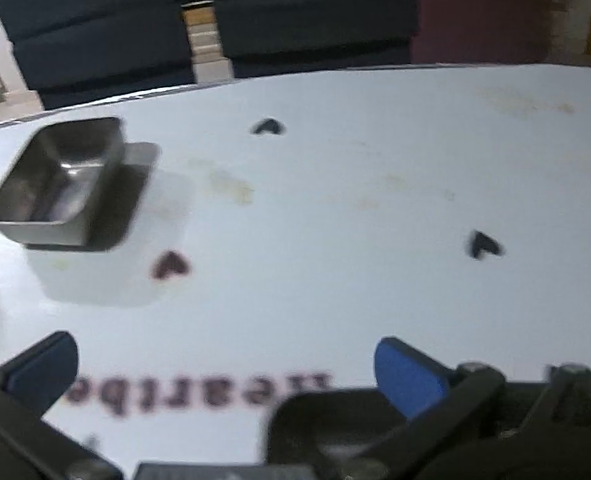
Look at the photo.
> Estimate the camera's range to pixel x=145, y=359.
About 28.8 centimetres.
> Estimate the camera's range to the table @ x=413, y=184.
About 37.3 centimetres.
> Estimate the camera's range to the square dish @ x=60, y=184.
About 41.2 centimetres.
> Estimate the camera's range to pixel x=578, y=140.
About 39.6 centimetres.
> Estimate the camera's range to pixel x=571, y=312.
About 28.4 centimetres.
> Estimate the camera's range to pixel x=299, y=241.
About 34.4 centimetres.
